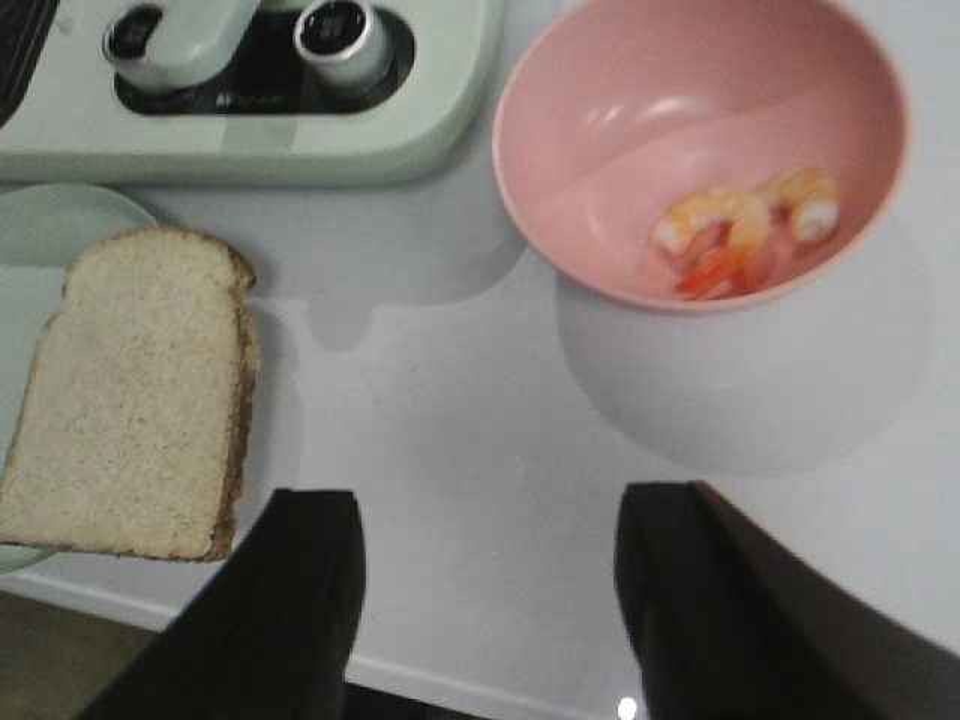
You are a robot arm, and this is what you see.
Input: The shrimp located at (804, 191): how wide, in cm? Format: JSON
Output: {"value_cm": 1.9}
Input: Compute the depth of the shrimp located at (804, 191) in camera coordinates. Answer in cm. Format: JSON
Output: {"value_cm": 26.8}
Input: Using depth, how far is the pink bowl located at (645, 104) from the shrimp located at (804, 191), in cm? Format: JSON
Output: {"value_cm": 7.3}
